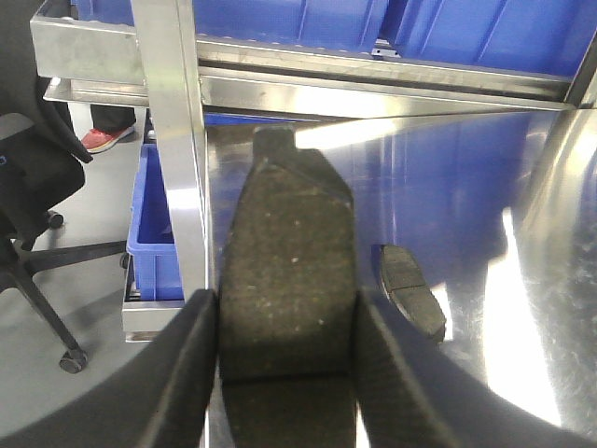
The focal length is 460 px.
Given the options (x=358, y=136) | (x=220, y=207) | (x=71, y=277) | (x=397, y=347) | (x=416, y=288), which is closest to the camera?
(x=397, y=347)

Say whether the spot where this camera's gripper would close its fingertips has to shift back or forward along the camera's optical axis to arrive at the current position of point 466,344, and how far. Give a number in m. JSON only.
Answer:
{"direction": "forward", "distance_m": 0.247}

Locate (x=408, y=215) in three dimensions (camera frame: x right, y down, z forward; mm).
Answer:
(127, 11, 487)

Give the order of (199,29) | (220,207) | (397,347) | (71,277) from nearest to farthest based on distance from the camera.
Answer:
(397,347), (220,207), (199,29), (71,277)

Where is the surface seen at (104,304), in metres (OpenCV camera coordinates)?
(-0.529, 0.291, 1.342)

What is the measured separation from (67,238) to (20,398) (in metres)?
0.507

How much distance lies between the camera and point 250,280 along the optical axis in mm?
103

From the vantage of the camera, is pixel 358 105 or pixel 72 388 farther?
pixel 72 388

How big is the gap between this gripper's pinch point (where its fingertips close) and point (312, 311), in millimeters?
18

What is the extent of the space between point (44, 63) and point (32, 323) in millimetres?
1019

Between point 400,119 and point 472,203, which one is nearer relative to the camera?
point 472,203

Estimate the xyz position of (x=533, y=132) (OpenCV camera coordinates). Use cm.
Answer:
(33.6, -9.9, 63.6)

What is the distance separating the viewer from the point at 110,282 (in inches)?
55.37

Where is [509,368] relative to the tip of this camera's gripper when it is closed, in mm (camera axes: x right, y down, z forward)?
(168, 94, 233)

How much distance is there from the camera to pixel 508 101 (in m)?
0.685

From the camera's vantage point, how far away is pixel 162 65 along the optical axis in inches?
21.27

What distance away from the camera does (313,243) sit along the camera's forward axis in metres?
0.104

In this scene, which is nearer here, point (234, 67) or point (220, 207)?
point (220, 207)

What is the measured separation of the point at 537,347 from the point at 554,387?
3.4 cm

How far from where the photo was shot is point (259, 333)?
104 millimetres

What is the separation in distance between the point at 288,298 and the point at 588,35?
2.517 feet

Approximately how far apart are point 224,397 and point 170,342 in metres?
0.027

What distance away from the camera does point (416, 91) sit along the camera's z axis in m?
0.657

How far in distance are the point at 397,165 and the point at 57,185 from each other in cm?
78.8

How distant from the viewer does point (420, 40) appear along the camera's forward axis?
68.8 centimetres

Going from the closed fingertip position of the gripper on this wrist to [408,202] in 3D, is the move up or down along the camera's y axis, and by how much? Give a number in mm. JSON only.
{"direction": "up", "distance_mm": 33}

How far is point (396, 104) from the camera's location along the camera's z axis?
25.21 inches
